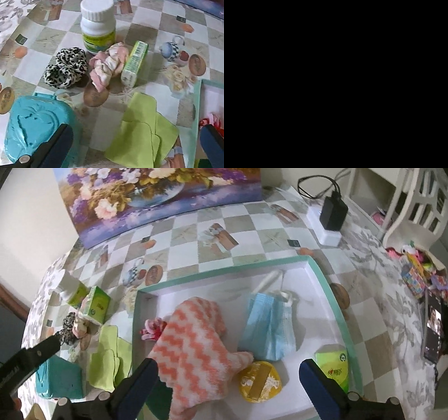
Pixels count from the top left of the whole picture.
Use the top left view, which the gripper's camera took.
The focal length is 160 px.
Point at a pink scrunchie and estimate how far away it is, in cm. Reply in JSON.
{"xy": [107, 64], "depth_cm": 24.1}
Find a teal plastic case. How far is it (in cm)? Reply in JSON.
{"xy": [37, 129], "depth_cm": 13.3}
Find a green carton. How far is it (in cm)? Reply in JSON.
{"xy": [135, 64], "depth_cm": 23.5}
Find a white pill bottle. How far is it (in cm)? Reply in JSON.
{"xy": [98, 23], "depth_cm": 22.1}
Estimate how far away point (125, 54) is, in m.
0.250
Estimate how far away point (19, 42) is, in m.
0.267
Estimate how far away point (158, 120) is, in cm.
24.7
